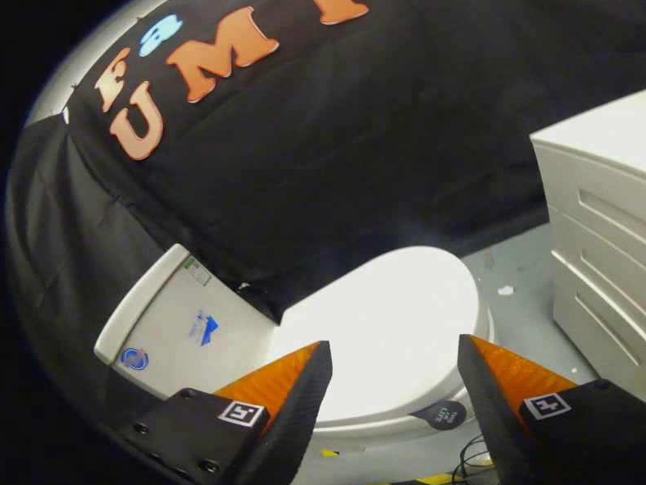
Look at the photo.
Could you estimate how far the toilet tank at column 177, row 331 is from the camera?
Measured from the camera, the toilet tank at column 177, row 331 is 17.4 inches away.
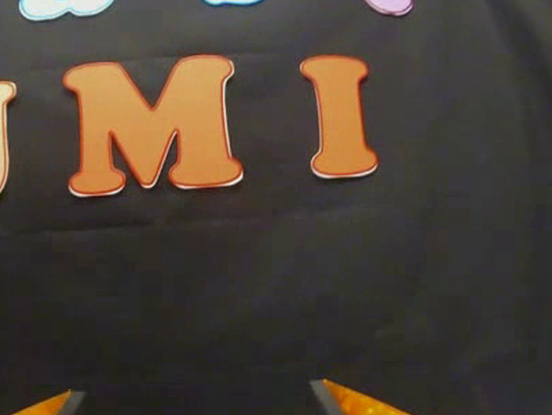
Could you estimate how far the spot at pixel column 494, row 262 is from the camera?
Measured from the camera, the spot at pixel column 494, row 262 is 43.4 inches away.
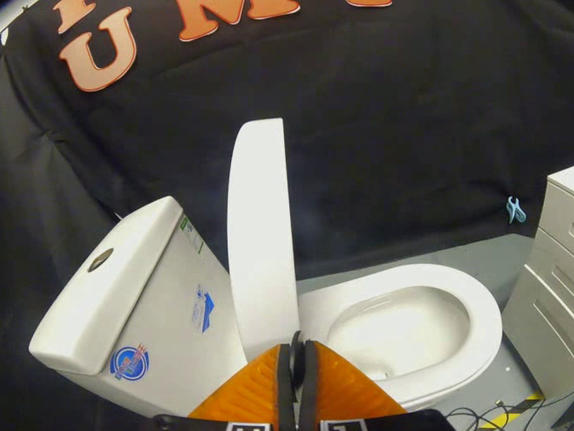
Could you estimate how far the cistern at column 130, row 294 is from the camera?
Measured from the camera, the cistern at column 130, row 294 is 10.4 inches away.
